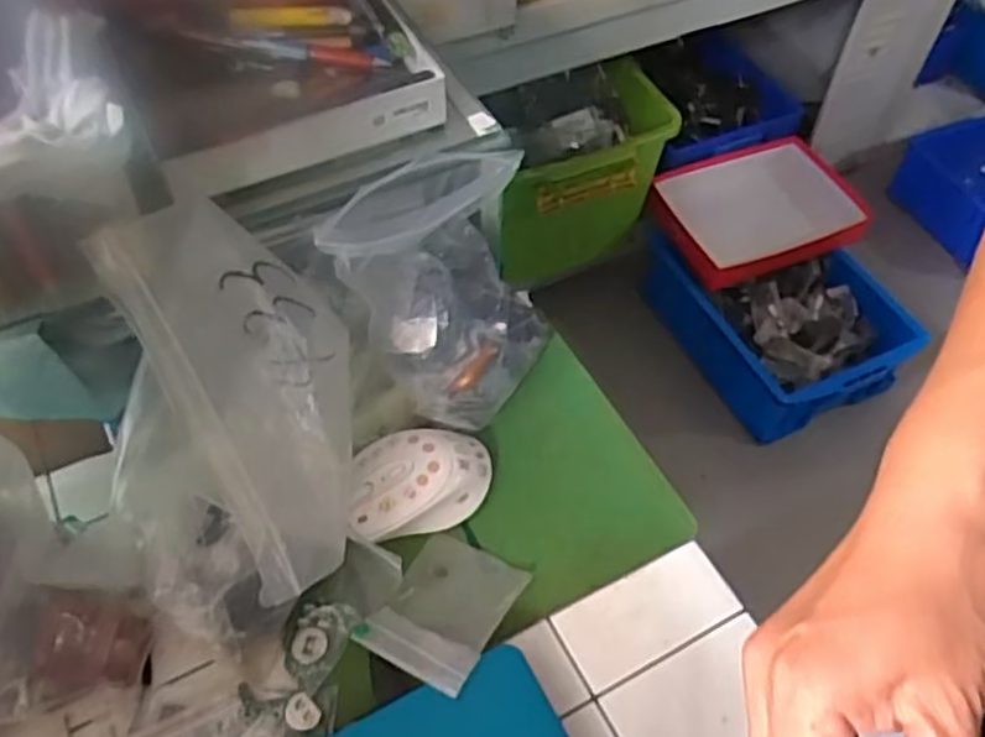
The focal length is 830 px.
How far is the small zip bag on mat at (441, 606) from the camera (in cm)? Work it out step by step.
Endpoints: (481, 549), (404, 672)
Actual size ≈ 8.3 cm
Size in pixels = √((481 - 404)² + (672 - 549)²) = 145 px
Depth = focal length × actual size / size in pixels = 830 × 8.3 / 145 = 47.5 cm
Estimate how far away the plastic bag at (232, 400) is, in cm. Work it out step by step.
Endpoints: (161, 209), (340, 564)
Actual size ≈ 20.7 cm
Size in pixels = √((340 - 161)² + (564 - 209)²) = 398 px
Depth = focal length × actual size / size in pixels = 830 × 20.7 / 398 = 43.2 cm
